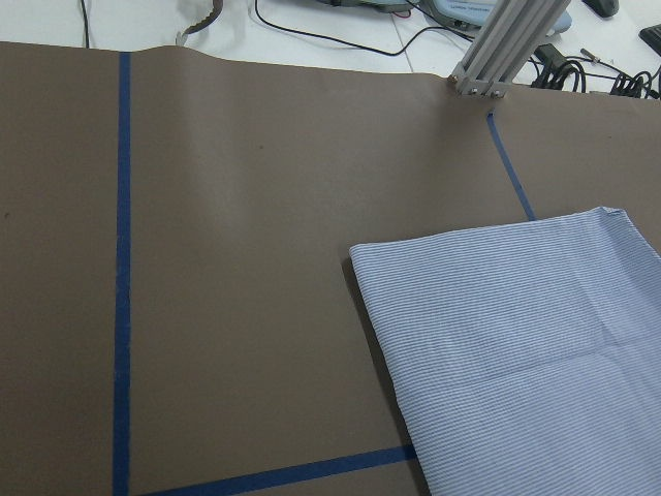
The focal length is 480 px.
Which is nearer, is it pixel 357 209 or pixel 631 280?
pixel 357 209

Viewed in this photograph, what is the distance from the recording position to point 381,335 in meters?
0.385

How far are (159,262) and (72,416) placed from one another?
0.396 ft

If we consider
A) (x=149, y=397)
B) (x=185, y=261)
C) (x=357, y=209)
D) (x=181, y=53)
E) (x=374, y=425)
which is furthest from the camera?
(x=181, y=53)

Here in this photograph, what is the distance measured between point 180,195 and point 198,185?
19 mm

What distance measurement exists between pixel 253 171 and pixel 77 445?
10.03 inches

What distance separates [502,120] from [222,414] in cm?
46.0

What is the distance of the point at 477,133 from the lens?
550 mm

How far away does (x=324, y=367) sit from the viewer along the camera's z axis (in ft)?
1.192

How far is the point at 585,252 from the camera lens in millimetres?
496

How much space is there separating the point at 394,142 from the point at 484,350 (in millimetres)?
233

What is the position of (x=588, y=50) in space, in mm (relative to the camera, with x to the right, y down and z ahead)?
(504, -393, 937)

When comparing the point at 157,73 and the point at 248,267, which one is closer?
the point at 248,267

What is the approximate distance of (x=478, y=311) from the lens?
0.421 meters

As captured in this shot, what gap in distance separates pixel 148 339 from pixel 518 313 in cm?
31.2

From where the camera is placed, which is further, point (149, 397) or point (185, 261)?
point (185, 261)

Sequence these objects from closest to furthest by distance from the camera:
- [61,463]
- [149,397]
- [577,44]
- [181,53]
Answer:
[61,463]
[149,397]
[181,53]
[577,44]

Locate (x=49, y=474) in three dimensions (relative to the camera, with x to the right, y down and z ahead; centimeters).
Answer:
(-16.8, 13.3, 28.4)

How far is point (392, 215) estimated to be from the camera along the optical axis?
456 mm

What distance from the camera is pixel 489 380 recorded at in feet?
1.274

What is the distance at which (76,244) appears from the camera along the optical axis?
359 mm

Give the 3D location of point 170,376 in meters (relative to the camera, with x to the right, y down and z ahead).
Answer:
(-0.110, 0.086, 0.330)

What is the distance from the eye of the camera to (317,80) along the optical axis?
0.523 m
